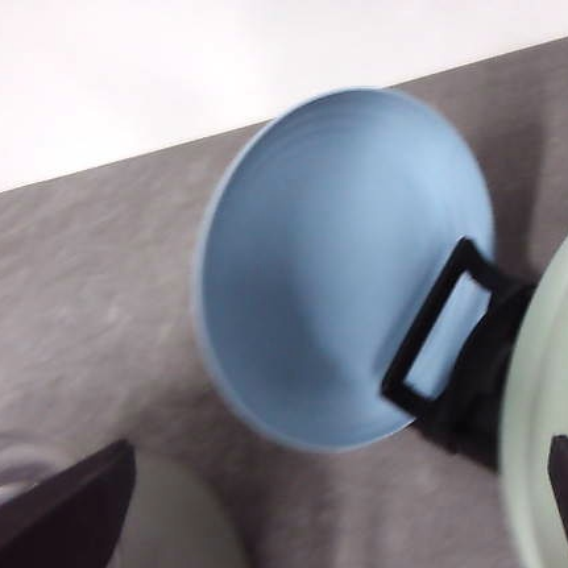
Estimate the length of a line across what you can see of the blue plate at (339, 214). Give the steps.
Real size ≈ 19.7 cm
Opposite edges: (254, 426), (413, 99)
Apparent size = √((413 - 254)² + (426 - 99)²) = 364 px
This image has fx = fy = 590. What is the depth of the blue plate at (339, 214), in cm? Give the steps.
Distance from the camera = focal length · real size / apparent size = 590 · 19.7 / 364 = 31.9 cm
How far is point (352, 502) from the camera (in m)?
0.395
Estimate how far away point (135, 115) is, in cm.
64.1
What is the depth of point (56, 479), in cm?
10.0
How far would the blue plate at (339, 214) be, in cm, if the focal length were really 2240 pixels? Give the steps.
Distance from the camera = focal length · real size / apparent size = 2240 · 19.7 / 364 = 121.2 cm
